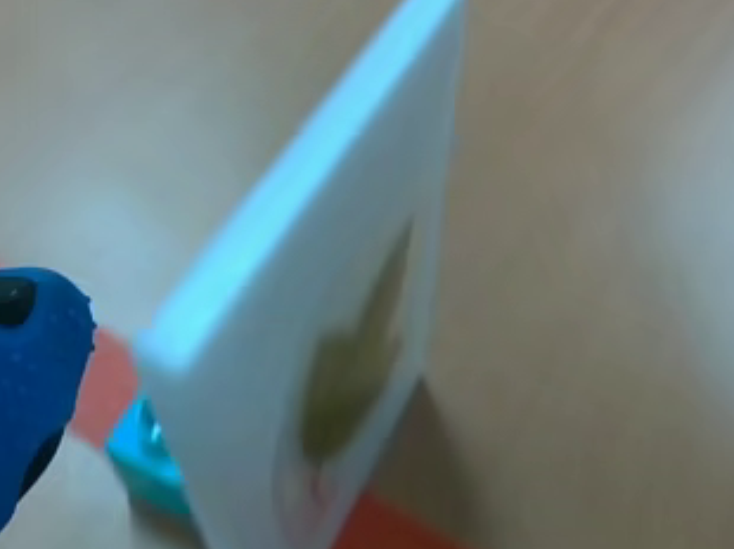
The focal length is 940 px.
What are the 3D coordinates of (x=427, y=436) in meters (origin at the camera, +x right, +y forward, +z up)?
(0.011, 0.172, -0.030)

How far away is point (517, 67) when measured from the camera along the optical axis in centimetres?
22.5

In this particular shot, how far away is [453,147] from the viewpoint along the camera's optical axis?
209 mm

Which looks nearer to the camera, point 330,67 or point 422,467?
point 422,467

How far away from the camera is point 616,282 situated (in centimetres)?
19.2

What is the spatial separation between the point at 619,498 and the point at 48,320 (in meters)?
0.11

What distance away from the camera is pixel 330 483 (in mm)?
144

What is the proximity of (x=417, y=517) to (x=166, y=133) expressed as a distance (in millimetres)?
101

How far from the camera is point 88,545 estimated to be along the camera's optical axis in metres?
0.16

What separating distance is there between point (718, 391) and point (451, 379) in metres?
0.05

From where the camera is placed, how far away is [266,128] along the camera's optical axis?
20.8 cm

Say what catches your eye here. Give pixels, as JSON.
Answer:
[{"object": "white card", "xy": [311, 296]}, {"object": "small teal stand", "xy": [147, 448]}]

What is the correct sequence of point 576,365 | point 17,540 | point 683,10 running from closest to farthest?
point 17,540
point 576,365
point 683,10

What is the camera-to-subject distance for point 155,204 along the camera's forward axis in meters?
0.20

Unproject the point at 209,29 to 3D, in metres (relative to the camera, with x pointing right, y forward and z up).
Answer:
(-0.038, 0.225, 0.059)

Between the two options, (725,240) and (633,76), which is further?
(633,76)

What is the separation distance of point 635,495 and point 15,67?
16.5 cm

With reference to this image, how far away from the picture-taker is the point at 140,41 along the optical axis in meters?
0.22
